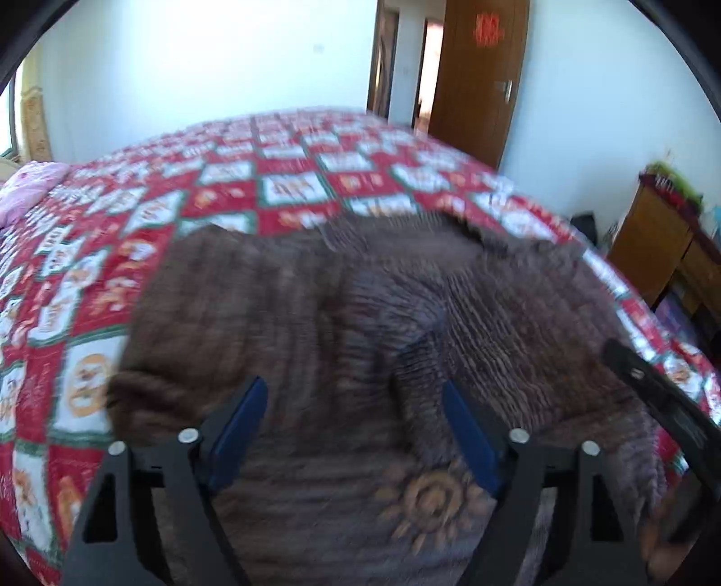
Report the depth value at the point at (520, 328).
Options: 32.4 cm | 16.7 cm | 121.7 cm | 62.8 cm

16.7 cm

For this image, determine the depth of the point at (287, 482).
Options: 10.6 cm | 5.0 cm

10.6 cm

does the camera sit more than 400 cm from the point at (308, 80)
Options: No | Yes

No

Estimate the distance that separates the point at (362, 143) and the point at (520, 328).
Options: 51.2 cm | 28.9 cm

51.2 cm

